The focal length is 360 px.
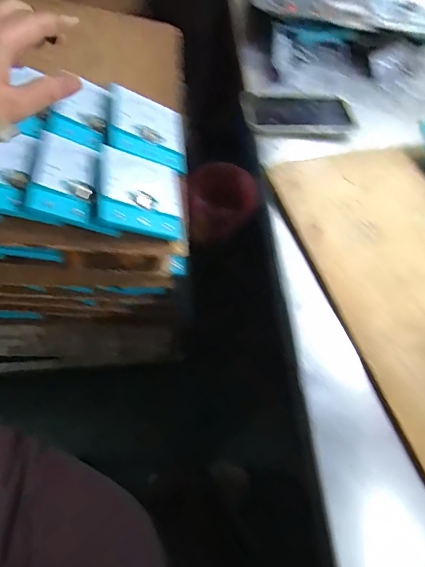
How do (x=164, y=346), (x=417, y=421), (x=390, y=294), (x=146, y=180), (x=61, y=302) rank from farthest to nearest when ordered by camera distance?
1. (x=164, y=346)
2. (x=61, y=302)
3. (x=146, y=180)
4. (x=390, y=294)
5. (x=417, y=421)

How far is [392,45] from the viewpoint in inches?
23.38

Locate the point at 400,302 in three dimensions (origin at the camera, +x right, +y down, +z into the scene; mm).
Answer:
(203, 20, 388)

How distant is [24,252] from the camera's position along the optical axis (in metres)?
0.413

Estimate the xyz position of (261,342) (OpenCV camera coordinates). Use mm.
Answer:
(150, 181, 1099)

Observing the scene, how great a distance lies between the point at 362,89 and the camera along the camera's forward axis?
59.1cm

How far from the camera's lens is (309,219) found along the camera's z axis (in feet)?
1.362

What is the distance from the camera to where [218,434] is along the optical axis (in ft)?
3.492

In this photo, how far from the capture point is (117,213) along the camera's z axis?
397 millimetres

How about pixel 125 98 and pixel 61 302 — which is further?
pixel 61 302

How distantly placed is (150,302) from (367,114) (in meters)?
0.463

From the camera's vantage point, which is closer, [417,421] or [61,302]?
[417,421]

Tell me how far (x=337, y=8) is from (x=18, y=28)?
620 mm

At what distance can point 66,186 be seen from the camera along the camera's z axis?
40.2 cm

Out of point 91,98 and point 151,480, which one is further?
point 151,480

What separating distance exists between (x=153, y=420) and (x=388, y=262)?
0.885 meters

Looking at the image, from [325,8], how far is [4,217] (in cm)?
66.8

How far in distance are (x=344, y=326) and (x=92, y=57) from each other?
53.4 centimetres

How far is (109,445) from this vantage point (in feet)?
3.426

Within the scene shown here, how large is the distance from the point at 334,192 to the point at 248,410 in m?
0.801

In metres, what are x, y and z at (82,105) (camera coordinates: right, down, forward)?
(-0.167, -0.228, 0.459)

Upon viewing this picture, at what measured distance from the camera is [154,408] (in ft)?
3.572

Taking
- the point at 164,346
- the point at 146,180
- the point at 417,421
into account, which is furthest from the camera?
the point at 164,346
